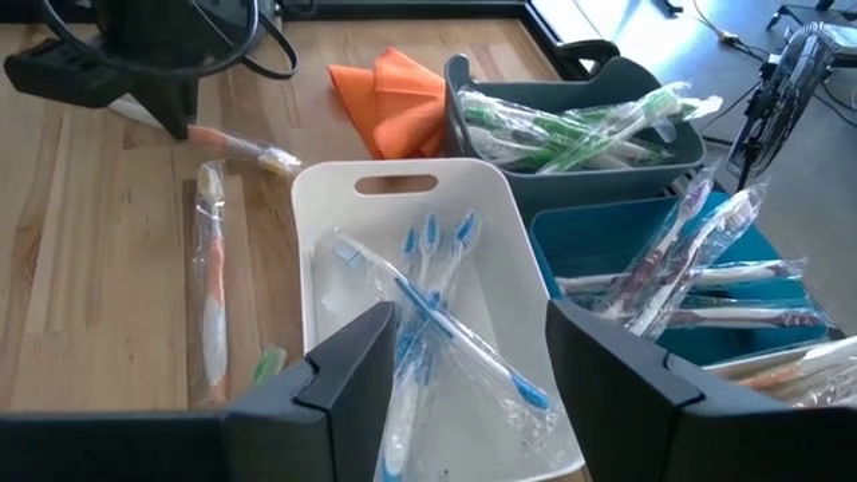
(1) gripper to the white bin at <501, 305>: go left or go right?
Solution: Right.
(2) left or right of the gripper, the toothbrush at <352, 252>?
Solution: Left.
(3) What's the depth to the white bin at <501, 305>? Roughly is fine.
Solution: Approximately 29 centimeters.
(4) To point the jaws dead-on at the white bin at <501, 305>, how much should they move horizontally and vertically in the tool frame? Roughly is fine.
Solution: 3 centimeters to the right / 8 centimeters down.
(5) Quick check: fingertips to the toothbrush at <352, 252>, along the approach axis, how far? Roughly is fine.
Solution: Approximately 18 centimeters.
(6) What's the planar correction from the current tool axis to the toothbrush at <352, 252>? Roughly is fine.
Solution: 7 centimeters to the left / 6 centimeters down.
